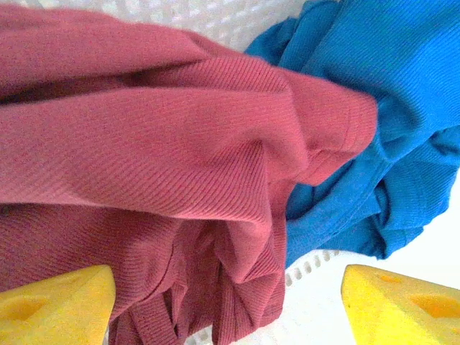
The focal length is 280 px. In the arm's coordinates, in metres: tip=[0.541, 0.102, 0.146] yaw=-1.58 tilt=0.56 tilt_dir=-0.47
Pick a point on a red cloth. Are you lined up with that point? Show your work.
Red cloth: at (159, 146)
Going straight down, the gripper lands at: (195, 242)
Gap right in the image ≈ -0.022 m
Gap up in the image ≈ 0.043 m
Image right, in the arm's axes = (cos(yaw), sin(yaw)) = (cos(-1.58), sin(-1.58)) = (-0.009, -1.000)
Image up, in the arm's axes = (-sin(yaw), cos(yaw)) = (1.000, -0.009)
Move = gap right * image right + gap up * image up = -0.022 * (-0.009, -1.000) + 0.043 * (1.000, -0.009) = (0.043, 0.022) m
Target = tip + move = (0.541, 0.102) + (0.043, 0.022) = (0.584, 0.124) m
Distance to move = sqrt(0.043^2 + 0.022^2) = 0.048 m
Lined up (within 0.02 m)? 0.048 >= 0.02, so no
